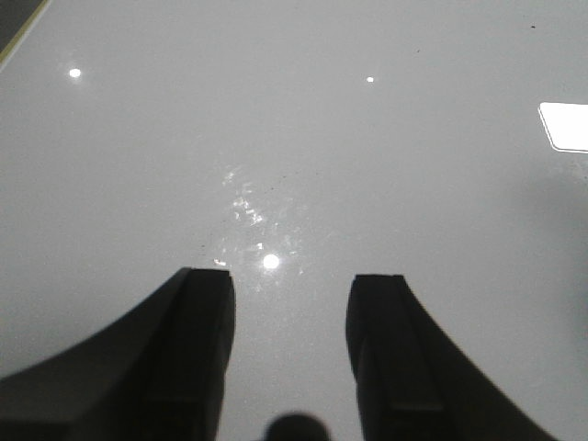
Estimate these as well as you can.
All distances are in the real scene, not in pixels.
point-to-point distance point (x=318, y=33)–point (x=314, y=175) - 0.238 m.
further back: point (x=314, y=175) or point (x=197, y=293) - Point (x=314, y=175).
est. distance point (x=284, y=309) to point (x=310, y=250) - 0.055 m.
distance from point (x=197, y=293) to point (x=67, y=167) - 0.363 m.
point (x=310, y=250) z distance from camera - 0.362 m.
